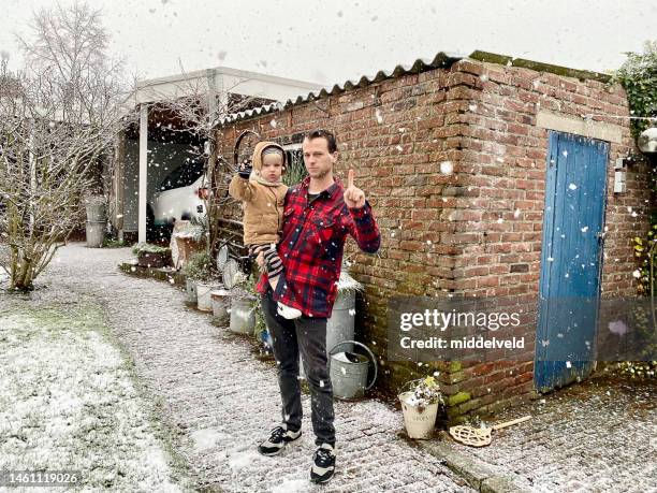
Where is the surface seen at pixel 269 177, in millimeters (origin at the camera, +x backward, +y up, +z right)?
(-3119, 450, -383)

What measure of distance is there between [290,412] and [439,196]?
200 centimetres

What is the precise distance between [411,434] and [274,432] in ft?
3.45

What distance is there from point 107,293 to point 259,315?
375 cm

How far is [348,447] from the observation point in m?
3.45

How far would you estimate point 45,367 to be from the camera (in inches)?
180

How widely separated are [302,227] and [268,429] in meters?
1.70

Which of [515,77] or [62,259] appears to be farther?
[62,259]

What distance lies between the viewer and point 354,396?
4.27 meters

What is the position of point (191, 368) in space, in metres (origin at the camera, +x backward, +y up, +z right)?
(-4.94, -1.27, -1.42)

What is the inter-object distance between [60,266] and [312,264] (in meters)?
8.93

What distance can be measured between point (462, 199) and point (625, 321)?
3.08 metres

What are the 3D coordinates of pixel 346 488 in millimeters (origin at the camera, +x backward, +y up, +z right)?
(-2943, -1492, 109)

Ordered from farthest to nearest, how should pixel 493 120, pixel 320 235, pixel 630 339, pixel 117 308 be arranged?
1. pixel 117 308
2. pixel 630 339
3. pixel 493 120
4. pixel 320 235

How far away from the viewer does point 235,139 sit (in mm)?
8164

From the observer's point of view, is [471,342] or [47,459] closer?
[47,459]

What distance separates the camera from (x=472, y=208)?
12.4 feet

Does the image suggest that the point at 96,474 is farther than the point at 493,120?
No

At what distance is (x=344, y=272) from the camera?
466 centimetres

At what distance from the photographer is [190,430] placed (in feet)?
11.9

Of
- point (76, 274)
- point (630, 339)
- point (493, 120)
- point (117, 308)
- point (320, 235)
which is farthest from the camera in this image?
point (76, 274)

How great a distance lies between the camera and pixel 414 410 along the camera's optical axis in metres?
3.55

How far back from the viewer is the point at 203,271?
8055 millimetres
